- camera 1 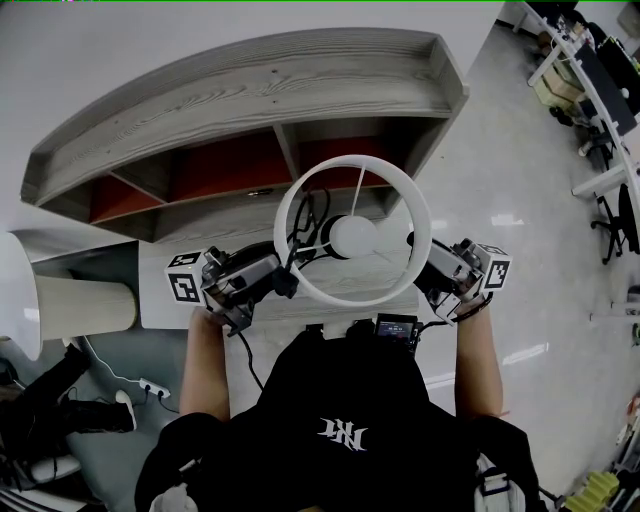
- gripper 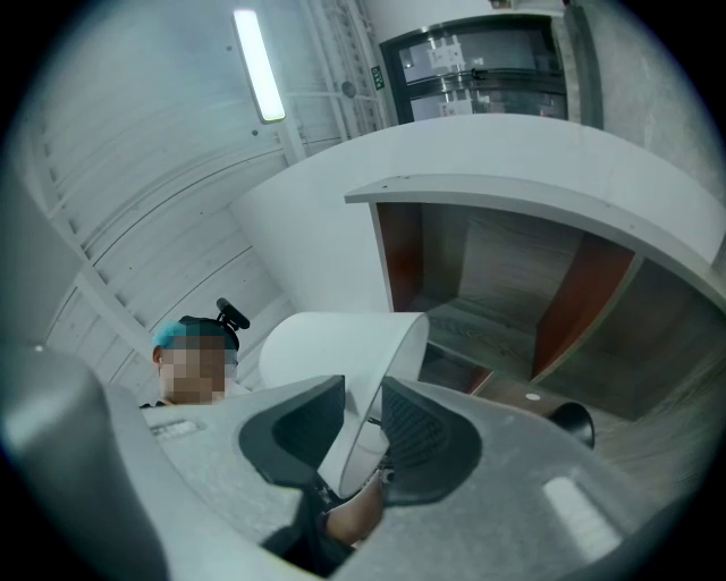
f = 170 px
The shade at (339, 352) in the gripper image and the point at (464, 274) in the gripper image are 282 mm apart.
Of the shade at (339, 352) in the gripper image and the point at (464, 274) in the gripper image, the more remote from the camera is the point at (464, 274) in the gripper image.
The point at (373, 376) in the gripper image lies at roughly 107 mm from the camera.
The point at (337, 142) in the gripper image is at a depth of 1587 mm.
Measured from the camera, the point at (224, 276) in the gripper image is 1283 mm away.
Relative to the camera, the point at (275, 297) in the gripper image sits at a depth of 1577 mm.
